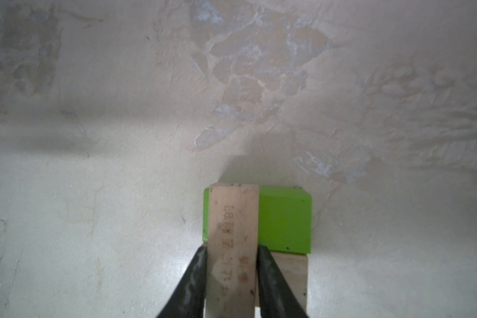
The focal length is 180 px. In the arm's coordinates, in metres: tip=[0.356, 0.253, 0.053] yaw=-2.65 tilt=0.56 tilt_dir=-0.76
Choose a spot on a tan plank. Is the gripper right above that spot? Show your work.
Tan plank: at (234, 221)
Going straight down, the gripper lands at: (231, 259)
Gap right in the image ≈ 0.002 m
Gap up in the image ≈ 0.021 m
Image right, in the arm's axes = (cos(yaw), sin(yaw)) = (cos(-2.65), sin(-2.65)) = (-0.882, -0.472)
Image up, in the arm's axes = (-sin(yaw), cos(yaw)) = (0.472, -0.882)
Move = gap right × image right + gap up × image up = 0.002 × (-0.882, -0.472) + 0.021 × (0.472, -0.882) = (0.008, -0.019) m
Goal = tip + move = (0.356, 0.253) + (0.008, -0.019) = (0.364, 0.234) m
Length of the move = √(0.008² + (-0.019)²) = 0.021 m
Lined up (within 0.02 m)? 0.021 ≥ 0.02, so no
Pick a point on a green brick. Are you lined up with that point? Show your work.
Green brick: at (284, 221)
Going straight down, the gripper lands at: (231, 259)
Gap right in the image ≈ 0.028 m
Gap up in the image ≈ 0.018 m
Image right, in the arm's axes = (cos(yaw), sin(yaw)) = (cos(-2.65), sin(-2.65)) = (-0.882, -0.472)
Image up, in the arm's axes = (-sin(yaw), cos(yaw)) = (0.472, -0.882)
Move = gap right × image right + gap up × image up = 0.028 × (-0.882, -0.472) + 0.018 × (0.472, -0.882) = (-0.016, -0.029) m
Goal = tip + move = (0.356, 0.253) + (-0.016, -0.029) = (0.340, 0.224) m
Length of the move = √((-0.016)² + (-0.029)²) = 0.033 m
Lined up (within 0.02 m)? 0.033 ≥ 0.02, so no
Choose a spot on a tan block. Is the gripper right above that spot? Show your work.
Tan block: at (291, 272)
Going straight down, the gripper lands at: (231, 259)
Gap right in the image ≈ 0.030 m
Gap up in the image ≈ -0.007 m
Image right, in the arm's axes = (cos(yaw), sin(yaw)) = (cos(-2.65), sin(-2.65)) = (-0.882, -0.472)
Image up, in the arm's axes = (-sin(yaw), cos(yaw)) = (0.472, -0.882)
Move = gap right × image right + gap up × image up = 0.030 × (-0.882, -0.472) + (-0.007) × (0.472, -0.882) = (-0.030, -0.008) m
Goal = tip + move = (0.356, 0.253) + (-0.030, -0.008) = (0.326, 0.245) m
Length of the move = √((-0.030)² + (-0.008)²) = 0.031 m
Lined up (within 0.02 m)? 0.031 ≥ 0.02, so no
